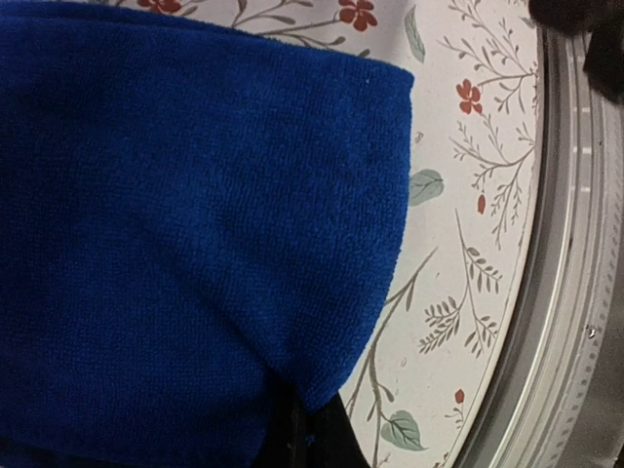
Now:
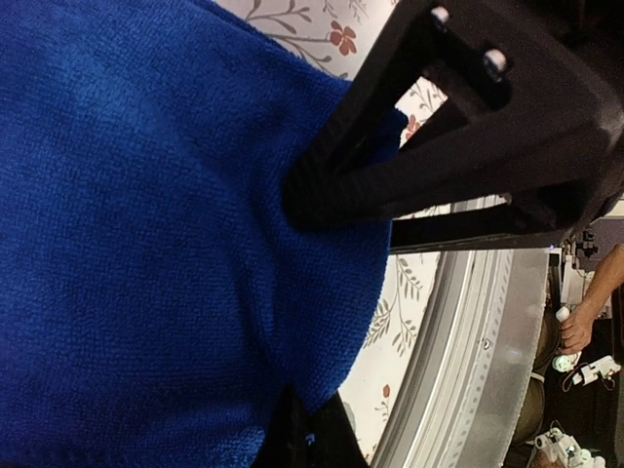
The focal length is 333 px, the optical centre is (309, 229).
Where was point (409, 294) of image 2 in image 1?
[485, 287]
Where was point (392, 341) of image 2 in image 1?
[464, 342]
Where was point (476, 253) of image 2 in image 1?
[573, 228]
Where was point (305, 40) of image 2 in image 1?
[308, 27]
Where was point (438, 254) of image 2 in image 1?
[521, 236]
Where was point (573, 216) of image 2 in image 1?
moved
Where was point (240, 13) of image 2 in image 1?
[223, 20]
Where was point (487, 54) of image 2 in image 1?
out of view
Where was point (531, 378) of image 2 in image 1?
out of view
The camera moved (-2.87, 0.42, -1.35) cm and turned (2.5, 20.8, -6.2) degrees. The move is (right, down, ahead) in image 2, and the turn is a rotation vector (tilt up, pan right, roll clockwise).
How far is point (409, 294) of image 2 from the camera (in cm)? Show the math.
In image 1: (485, 287)
Lens distortion: too large to triangulate
Estimated depth ~ 16.3 cm
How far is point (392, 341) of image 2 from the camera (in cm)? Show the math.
In image 1: (464, 342)
Lens distortion: too large to triangulate
Estimated depth ~ 15.4 cm
